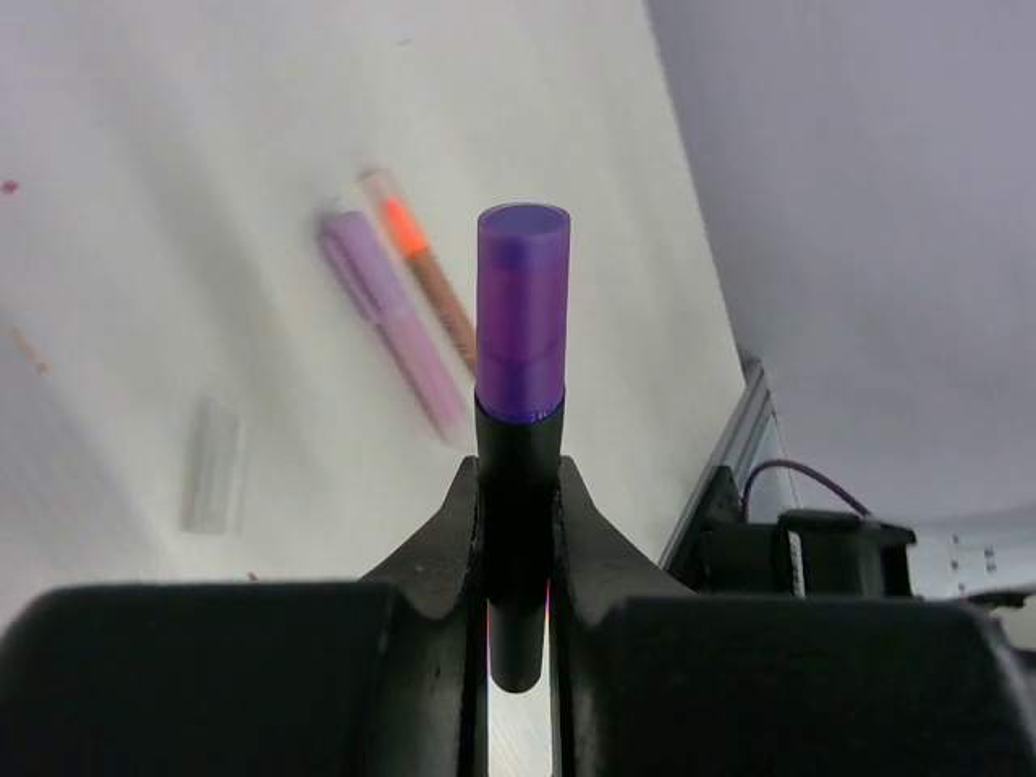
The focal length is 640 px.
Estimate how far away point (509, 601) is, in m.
0.126
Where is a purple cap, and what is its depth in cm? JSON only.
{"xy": [523, 238], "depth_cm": 9.2}
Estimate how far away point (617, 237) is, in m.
0.479
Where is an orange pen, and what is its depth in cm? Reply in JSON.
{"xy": [397, 219], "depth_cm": 28.5}
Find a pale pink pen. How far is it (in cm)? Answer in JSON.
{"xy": [361, 266], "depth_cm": 25.3}
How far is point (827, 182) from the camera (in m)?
0.633
